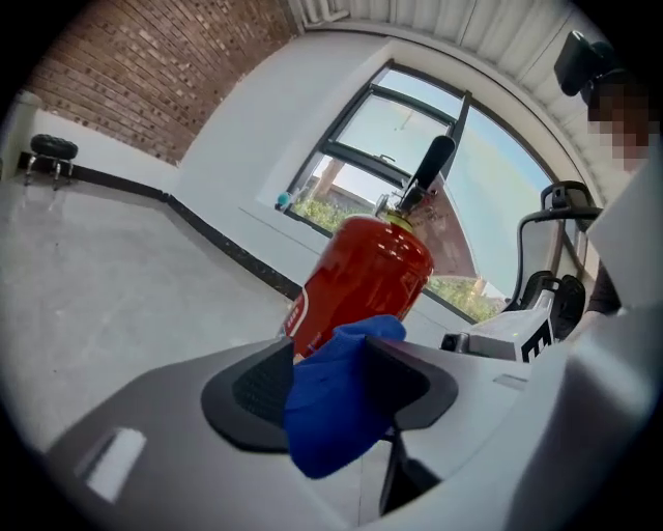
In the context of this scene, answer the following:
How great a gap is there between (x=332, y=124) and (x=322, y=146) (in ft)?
0.695

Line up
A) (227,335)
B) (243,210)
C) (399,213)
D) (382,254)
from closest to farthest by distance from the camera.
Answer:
(382,254) → (399,213) → (227,335) → (243,210)

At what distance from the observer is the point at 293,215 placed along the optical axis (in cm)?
111.3

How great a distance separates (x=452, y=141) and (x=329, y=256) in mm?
158

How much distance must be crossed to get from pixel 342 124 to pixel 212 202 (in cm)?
115.9

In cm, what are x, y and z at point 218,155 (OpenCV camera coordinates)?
(-83.7, -80.9, 89.7)

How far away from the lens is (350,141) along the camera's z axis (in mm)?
1071

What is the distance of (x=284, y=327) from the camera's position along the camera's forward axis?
180 mm

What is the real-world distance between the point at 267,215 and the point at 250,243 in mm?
191

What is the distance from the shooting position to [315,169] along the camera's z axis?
1154mm

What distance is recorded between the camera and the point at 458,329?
2.236ft

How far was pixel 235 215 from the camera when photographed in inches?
33.89

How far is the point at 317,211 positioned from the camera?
116.2 cm

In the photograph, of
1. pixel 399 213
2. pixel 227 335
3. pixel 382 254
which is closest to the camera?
pixel 382 254

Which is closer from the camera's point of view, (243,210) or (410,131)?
(243,210)

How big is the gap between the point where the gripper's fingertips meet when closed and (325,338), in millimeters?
38

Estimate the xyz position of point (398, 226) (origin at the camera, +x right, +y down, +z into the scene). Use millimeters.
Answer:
(68, -35, 144)

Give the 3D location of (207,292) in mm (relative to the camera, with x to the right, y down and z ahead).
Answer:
(-437, 112, 478)

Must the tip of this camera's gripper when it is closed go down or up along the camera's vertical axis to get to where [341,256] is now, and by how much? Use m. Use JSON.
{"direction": "up", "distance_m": 0.059}

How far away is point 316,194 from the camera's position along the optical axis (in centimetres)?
116.3

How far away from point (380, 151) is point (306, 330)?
4.429 feet

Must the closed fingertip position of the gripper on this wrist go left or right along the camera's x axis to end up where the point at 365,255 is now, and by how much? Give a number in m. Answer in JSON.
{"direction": "right", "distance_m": 0.025}

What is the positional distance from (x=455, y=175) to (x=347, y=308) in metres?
1.460

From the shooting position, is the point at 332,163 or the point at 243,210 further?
the point at 332,163

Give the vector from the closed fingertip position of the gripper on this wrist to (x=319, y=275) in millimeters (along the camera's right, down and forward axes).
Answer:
(-18, -39, 54)

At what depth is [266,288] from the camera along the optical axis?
0.776 m
